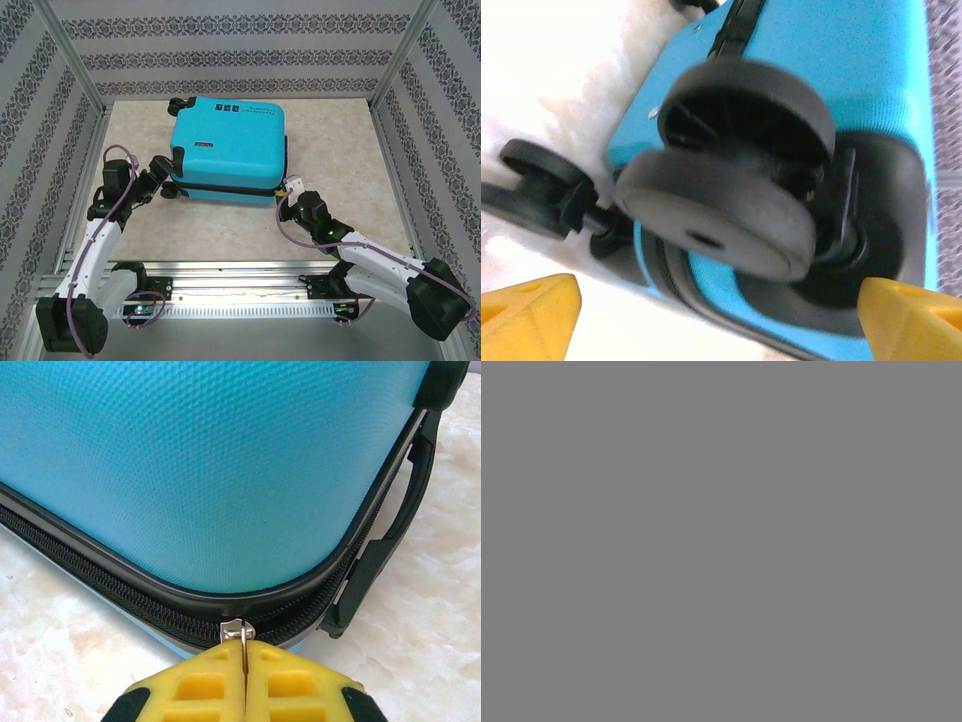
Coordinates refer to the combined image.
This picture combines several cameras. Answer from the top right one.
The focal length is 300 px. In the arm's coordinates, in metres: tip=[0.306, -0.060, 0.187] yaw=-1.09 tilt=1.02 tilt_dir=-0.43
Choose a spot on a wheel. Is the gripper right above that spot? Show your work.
Wheel: at (721, 210)
Going straight down, the gripper lands at: (518, 247)
Gap right in the image: about -0.026 m (measured parallel to the ground, though from here the point appears right of the landing spot)
Gap up in the image: about 0.025 m
Image right, in the arm's axes = (cos(yaw), sin(yaw)) = (cos(-1.09), sin(-1.09)) = (0.462, -0.887)
Image up, in the arm's axes = (-sin(yaw), cos(yaw)) = (0.887, 0.462)
Move = gap right * image right + gap up * image up = -0.026 * (0.462, -0.887) + 0.025 * (0.887, 0.462) = (0.010, 0.035) m
Goal = tip + move = (0.306, -0.060) + (0.010, 0.035) = (0.316, -0.025) m
Length of the move = sqrt(0.010^2 + 0.035^2) = 0.036 m
Lined up (within 0.02 m)? 0.036 >= 0.02, so no
